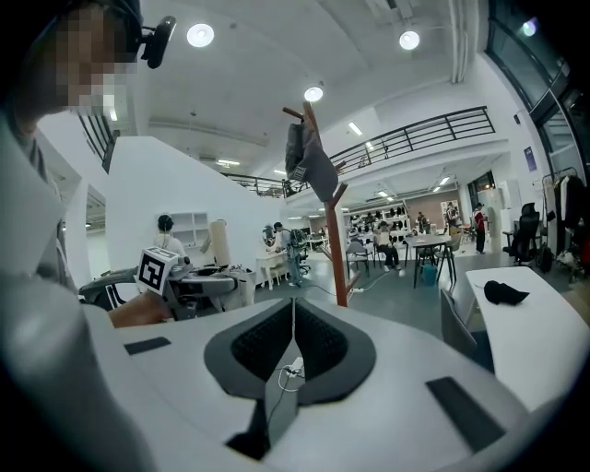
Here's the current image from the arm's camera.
[INFO] est. distance the spot at pixel (305, 268) to the coat rack at (330, 231): 3.88 metres
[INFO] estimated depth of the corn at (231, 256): No corn in view
